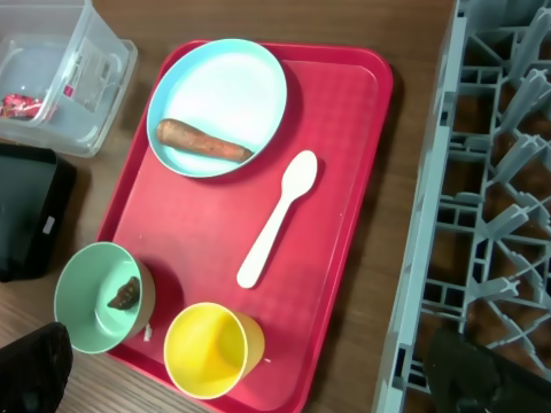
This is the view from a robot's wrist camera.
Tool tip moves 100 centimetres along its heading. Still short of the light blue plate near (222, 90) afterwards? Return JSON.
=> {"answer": false}
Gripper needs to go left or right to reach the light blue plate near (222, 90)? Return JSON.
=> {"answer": "left"}
